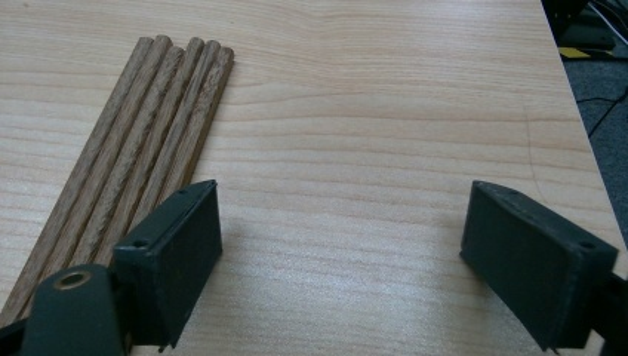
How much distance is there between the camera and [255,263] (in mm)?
101

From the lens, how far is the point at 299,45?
15.0 centimetres

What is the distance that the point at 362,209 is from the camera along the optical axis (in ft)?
0.359

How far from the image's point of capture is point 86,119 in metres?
0.130

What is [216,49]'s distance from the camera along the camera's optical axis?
0.462 ft

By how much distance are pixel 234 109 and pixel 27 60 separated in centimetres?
10.3

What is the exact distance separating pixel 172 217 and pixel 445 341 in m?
0.080

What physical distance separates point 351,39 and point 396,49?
0.84 inches

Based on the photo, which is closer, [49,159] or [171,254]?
[171,254]

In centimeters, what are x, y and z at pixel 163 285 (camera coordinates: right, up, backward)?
(-2.8, -2.0, -6.0)

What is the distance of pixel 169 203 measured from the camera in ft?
0.245

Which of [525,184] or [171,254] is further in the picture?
[525,184]

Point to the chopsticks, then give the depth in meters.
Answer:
(141,140), 0.118 meters

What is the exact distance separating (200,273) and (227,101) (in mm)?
79

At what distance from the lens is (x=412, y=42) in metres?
0.150

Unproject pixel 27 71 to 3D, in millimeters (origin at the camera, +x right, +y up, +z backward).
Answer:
(-128, 47, -143)

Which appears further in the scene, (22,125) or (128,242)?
(22,125)

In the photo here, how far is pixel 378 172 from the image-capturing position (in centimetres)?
11.7
